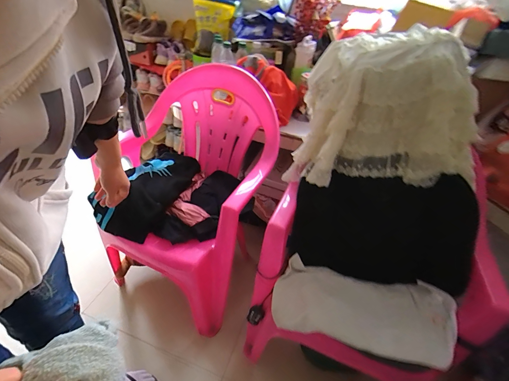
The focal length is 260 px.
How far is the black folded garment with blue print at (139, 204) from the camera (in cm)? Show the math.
Edge pixels: (175, 152), (104, 231)
Actual size ≈ 36.7 cm
Size in the image = √((175 − 104)² + (231 − 152)²) = 106 px
Depth = focal length × actual size ÷ size in the image = 260 × 36.7 ÷ 106 = 90.0 cm
